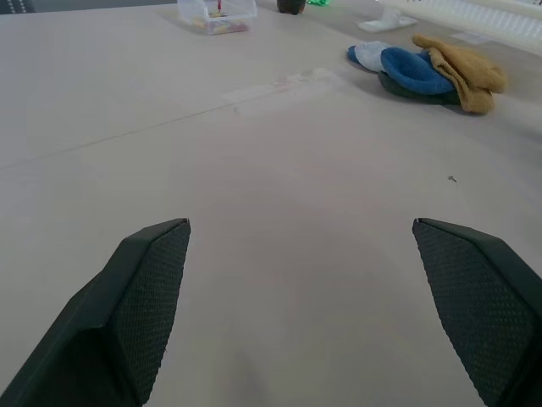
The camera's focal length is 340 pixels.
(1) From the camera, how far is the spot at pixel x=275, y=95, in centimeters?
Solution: 37.9 centimeters.
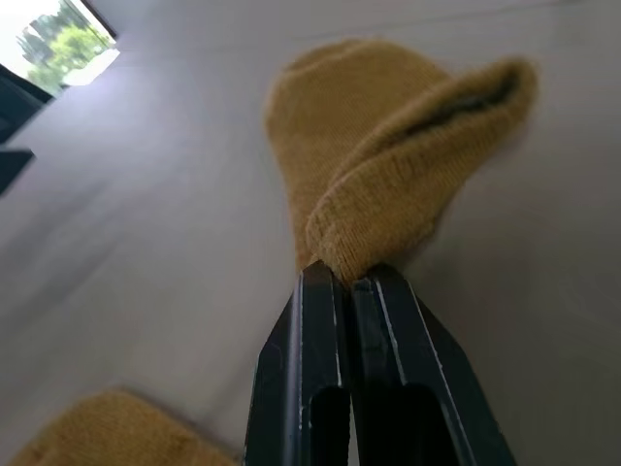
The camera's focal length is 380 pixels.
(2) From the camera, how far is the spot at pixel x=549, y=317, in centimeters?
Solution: 8.1 centimeters.
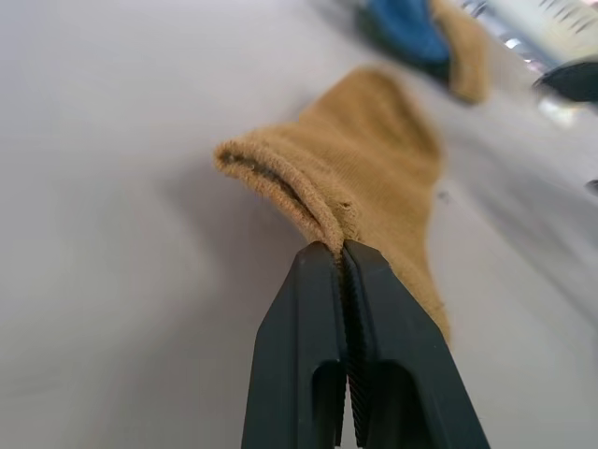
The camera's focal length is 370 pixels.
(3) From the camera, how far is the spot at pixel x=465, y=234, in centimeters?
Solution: 20.9 centimeters.
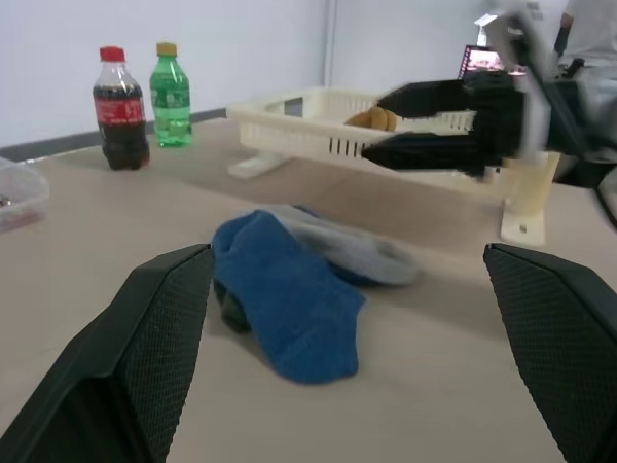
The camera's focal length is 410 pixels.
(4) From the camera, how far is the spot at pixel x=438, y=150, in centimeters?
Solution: 26.9 centimeters.
